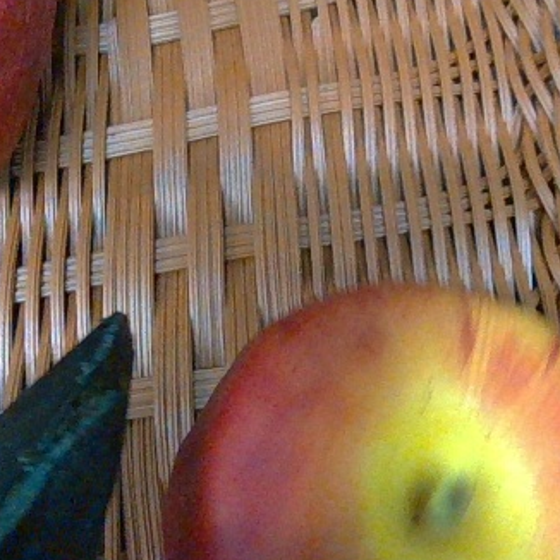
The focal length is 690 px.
How much should the hand move in the plane perpendicular to the gripper's axis to point right at the apple basket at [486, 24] in m? A rough figure will do.
=> Right 0.04 meters, then up 0.01 meters.
Along the direction of approach, how far does the apple basket lie ahead of the tips in m? A rough figure will do.
=> 0.10 meters.
